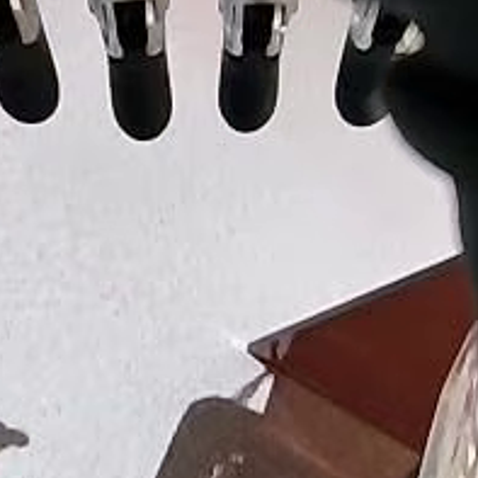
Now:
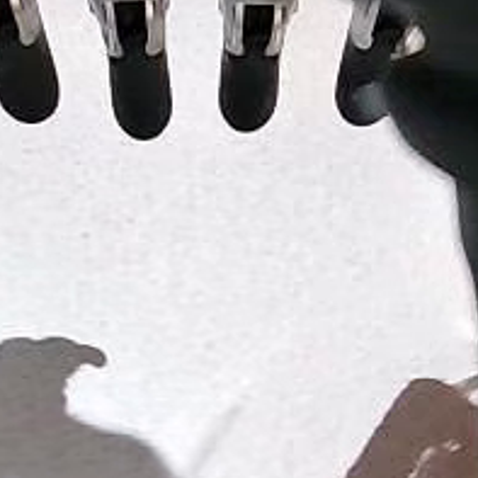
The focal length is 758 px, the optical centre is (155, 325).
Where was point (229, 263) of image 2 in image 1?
out of view
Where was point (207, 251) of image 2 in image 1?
out of view
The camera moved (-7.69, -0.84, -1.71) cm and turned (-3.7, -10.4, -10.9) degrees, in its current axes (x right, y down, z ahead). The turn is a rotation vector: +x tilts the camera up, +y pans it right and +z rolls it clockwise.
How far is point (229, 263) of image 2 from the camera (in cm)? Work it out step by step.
In image 1: out of view, so can't triangulate
Estimated depth ≈ 56.9 cm
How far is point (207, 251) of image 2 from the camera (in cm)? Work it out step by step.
In image 1: out of view, so can't triangulate
Estimated depth ≈ 56.8 cm
